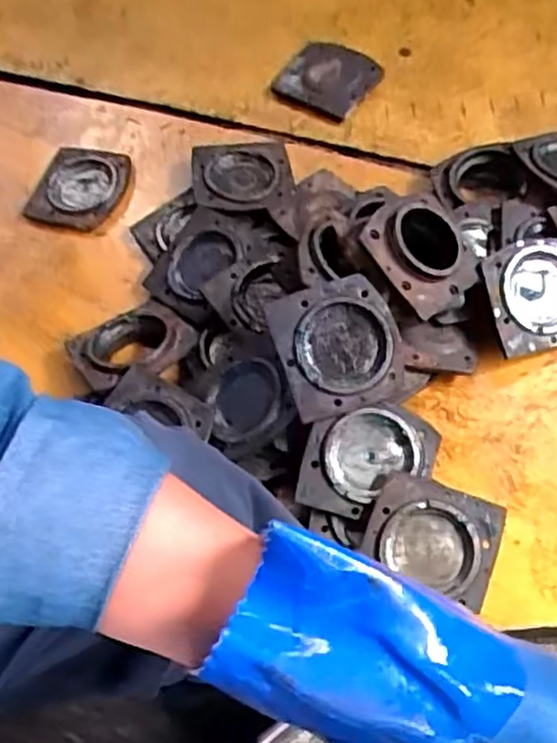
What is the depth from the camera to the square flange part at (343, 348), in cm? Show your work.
Opposite edges: (322, 283), (360, 406)
Actual size parallel to the image plane ≈ 16.6 cm
Apparent size = √((360 − 322)² + (406 − 283)²) = 129 px
Focal length ≈ 710 px
Distance = focal length × actual size ÷ apparent size = 710 × 16.6 ÷ 129 = 91.4 cm
